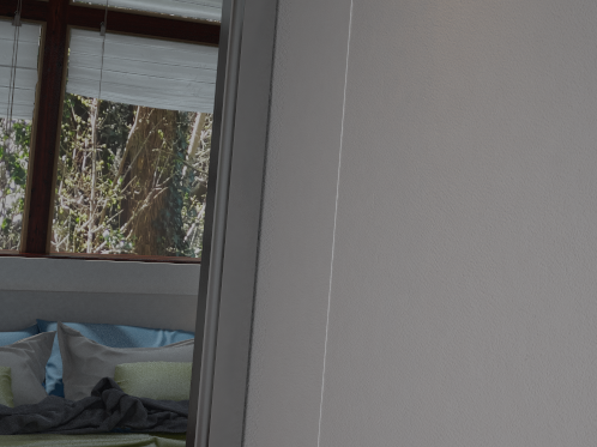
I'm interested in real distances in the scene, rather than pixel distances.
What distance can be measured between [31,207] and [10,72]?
0.70 meters

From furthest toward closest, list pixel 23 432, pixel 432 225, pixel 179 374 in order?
pixel 179 374
pixel 23 432
pixel 432 225

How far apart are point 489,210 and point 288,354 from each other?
0.46 m

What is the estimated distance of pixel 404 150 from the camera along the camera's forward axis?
3.52 feet

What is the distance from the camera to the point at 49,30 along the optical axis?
536cm

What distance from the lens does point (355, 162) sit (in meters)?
1.17

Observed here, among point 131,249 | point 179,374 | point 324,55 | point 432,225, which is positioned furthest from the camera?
point 131,249

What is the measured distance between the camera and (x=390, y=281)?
109cm

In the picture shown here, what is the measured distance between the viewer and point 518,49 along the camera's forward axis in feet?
2.93

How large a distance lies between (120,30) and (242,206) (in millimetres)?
4302

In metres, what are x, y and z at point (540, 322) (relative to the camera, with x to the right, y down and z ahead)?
(0.20, 0.08, 0.85)

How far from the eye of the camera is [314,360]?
4.08 feet

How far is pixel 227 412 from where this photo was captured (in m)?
1.42

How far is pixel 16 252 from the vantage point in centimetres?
536

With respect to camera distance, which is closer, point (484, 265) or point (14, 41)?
point (484, 265)

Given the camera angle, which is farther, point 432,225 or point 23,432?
point 23,432

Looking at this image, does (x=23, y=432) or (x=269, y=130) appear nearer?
(x=269, y=130)

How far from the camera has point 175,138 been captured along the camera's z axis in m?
5.67

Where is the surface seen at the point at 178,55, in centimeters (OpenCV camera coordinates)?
(-65, -91, 562)

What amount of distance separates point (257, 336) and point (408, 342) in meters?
0.40

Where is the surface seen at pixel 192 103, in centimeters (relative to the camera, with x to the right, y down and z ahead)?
(-58, -65, 565)

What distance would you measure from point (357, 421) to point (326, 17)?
1.57ft

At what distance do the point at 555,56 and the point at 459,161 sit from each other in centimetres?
16
